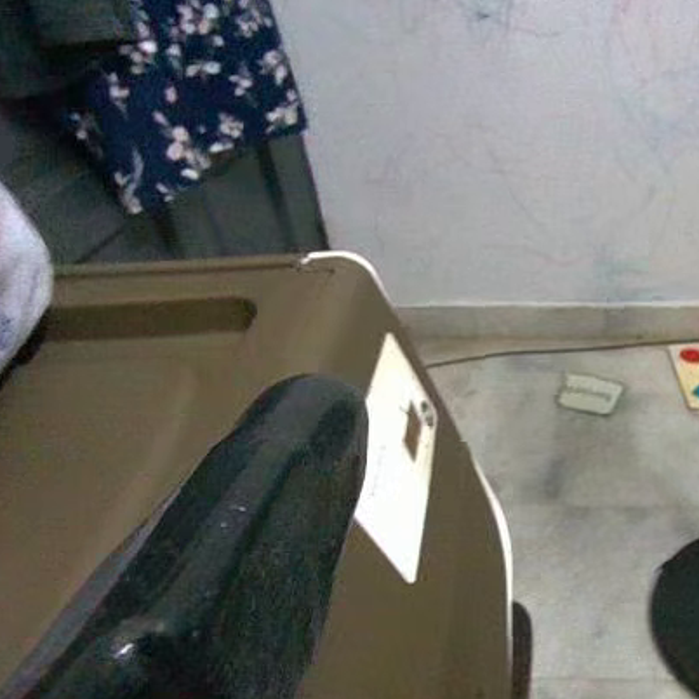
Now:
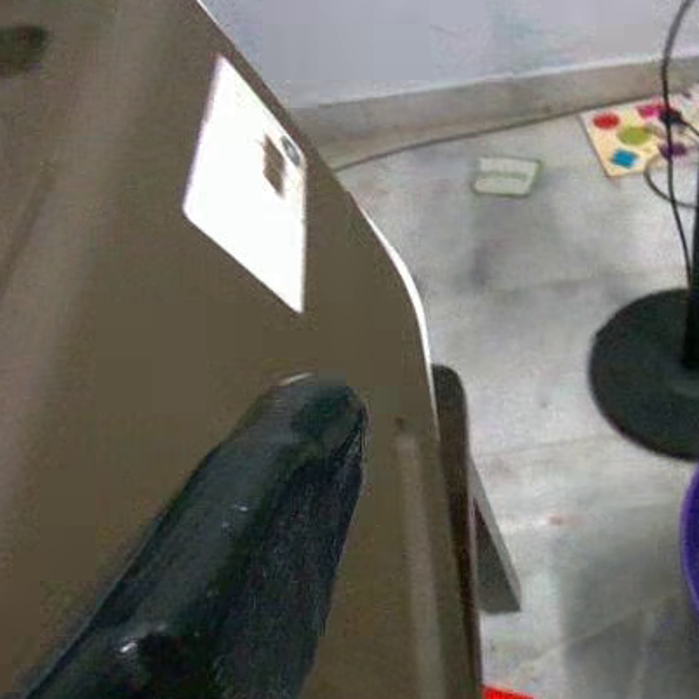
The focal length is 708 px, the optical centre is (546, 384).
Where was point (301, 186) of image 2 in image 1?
[430, 446]
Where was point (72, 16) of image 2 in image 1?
[279, 298]
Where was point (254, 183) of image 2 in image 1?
[396, 453]
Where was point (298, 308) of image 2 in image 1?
[412, 578]
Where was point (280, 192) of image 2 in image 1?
[414, 456]
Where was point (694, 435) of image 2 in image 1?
out of view
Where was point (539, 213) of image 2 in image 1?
[618, 434]
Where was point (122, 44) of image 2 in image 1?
[315, 329]
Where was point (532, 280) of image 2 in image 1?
[604, 500]
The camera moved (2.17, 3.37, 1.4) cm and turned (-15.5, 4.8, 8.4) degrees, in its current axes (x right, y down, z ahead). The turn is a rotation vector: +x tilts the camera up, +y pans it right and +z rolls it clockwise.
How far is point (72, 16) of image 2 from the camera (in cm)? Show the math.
In image 1: (279, 298)
Lens distortion: small
Corrected for the turn = (279, 298) rotated by (15.5, -4.8, -8.4) degrees = (162, 136)
Shift in y = 136 − 16 = 120 px
Pixels from centre = 136 − 384 = -248 px
Depth = (focal length × move down − pixels from centre × move ahead) ÷ shift = (708 × 3.37 − (-248) × 1.4) ÷ 120 = (2385.96 − (-347.2)) ÷ 120 = 2733.16 ÷ 120 = 22.8 cm
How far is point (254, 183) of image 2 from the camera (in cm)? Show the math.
In image 1: (396, 453)
Lens distortion: small
Corrected for the turn = (396, 453) rotated by (15.5, -4.8, -8.4) degrees = (329, 286)
Shift in y = 286 − 183 = 103 px
Pixels from centre = 286 − 384 = -98 px
Depth = (focal length × move down − pixels from centre × move ahead) ÷ shift = (708 × 3.37 − (-98) × 1.4) ÷ 103 = (2385.96 − (-137.2)) ÷ 103 = 2523.16 ÷ 103 = 24.5 cm
